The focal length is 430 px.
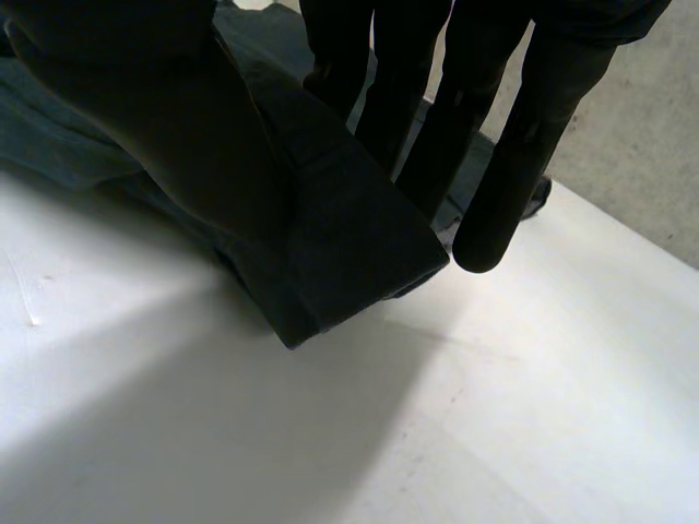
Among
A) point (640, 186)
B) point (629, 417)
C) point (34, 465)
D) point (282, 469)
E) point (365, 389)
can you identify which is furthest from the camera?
point (640, 186)

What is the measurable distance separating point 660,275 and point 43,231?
52.6 centimetres

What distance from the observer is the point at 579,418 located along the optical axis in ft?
0.627

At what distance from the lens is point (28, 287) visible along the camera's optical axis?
0.126 metres

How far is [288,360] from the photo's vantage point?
5.74 inches

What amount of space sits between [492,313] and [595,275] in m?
0.175

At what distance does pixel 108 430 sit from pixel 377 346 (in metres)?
0.097

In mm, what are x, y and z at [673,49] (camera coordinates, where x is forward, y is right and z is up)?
(497, 381, 243)

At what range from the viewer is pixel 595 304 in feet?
0.985

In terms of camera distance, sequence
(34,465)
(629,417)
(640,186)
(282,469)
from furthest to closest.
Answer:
(640,186) > (629,417) > (282,469) > (34,465)

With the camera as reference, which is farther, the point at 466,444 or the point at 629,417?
the point at 629,417

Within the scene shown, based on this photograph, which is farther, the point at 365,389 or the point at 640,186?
the point at 640,186

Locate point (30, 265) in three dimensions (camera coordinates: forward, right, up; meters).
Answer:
(0.132, -0.098, -0.002)

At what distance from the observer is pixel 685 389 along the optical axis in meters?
0.260

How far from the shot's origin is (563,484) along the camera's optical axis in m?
0.157

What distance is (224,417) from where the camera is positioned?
0.121 metres

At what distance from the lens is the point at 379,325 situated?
18.2cm

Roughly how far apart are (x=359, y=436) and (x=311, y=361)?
0.030 m

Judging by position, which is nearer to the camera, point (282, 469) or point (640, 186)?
point (282, 469)

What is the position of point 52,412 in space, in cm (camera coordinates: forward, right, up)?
(10.4, -7.1, -3.7)

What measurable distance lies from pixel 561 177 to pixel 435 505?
22.60 inches

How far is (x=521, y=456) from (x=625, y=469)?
0.057 m

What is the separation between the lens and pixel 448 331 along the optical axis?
0.200m
